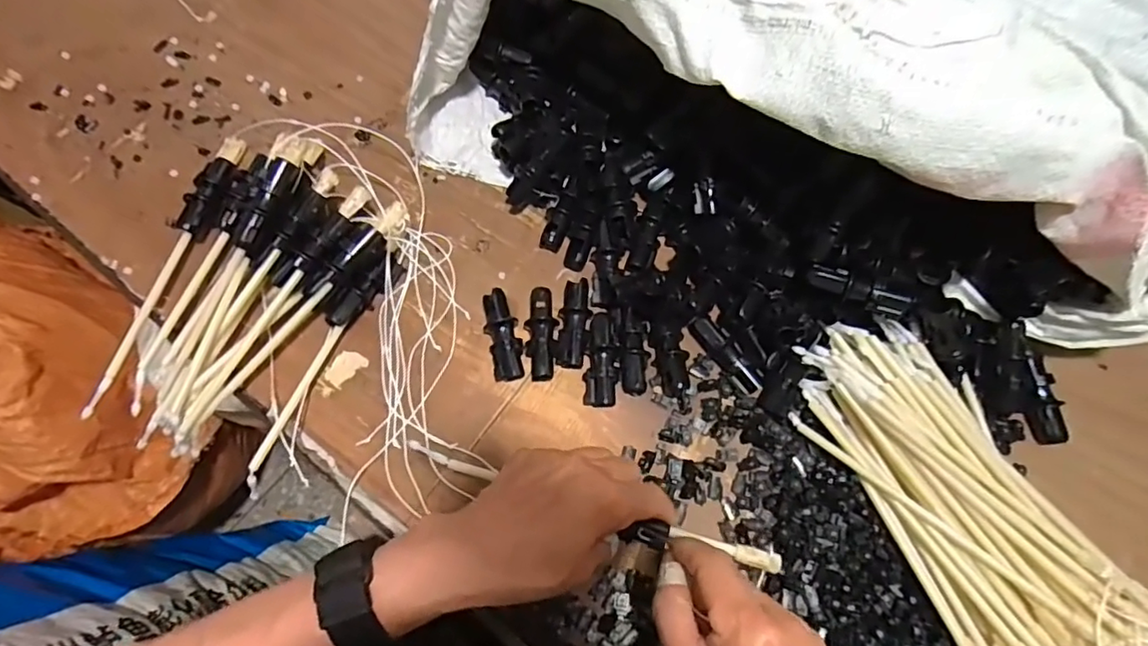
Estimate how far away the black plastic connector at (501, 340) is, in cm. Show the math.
Endpoints: (493, 288), (513, 381)
Actual span ≈ 6.9 cm
Span in pixels = √((513 - 493)² + (381 - 288)²) = 95 px
Focal length ≈ 580 px
Depth = focal length × actual span / span in pixels = 580 × 6.9 / 95 = 42.1 cm
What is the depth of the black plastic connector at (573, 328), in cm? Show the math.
Endpoints: (581, 279), (573, 369)
Actual span ≈ 6.7 cm
Span in pixels = √((581 - 573)² + (369 - 279)²) = 90 px
Depth = focal length × actual span / span in pixels = 580 × 6.7 / 90 = 43.2 cm
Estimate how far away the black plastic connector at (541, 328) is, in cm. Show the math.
Endpoints: (541, 286), (541, 381)
Actual span ≈ 7.0 cm
Span in pixels = 381 - 286 = 95 px
Depth = focal length × actual span / span in pixels = 580 × 7.0 / 95 = 42.7 cm
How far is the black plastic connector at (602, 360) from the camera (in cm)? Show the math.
Endpoints: (600, 312), (600, 407)
Actual span ≈ 7.0 cm
Span in pixels = 407 - 312 = 95 px
Depth = focal length × actual span / span in pixels = 580 × 7.0 / 95 = 42.7 cm
